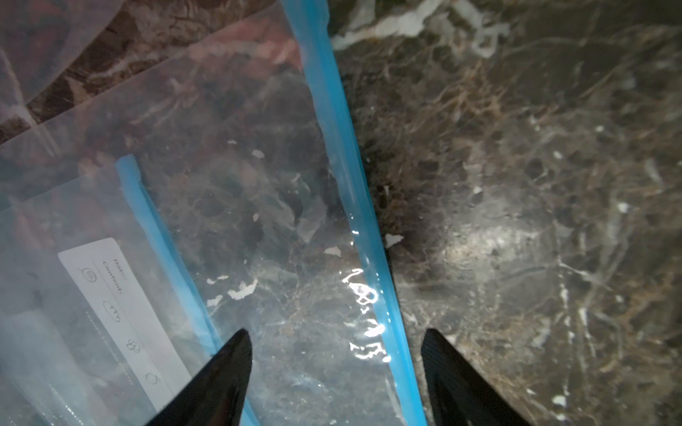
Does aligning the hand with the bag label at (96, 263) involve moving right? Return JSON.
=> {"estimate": false}
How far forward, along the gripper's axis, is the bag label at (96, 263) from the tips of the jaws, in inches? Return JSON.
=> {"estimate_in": 2.2}
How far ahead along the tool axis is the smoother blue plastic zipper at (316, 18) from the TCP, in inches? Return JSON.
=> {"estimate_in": 1.8}
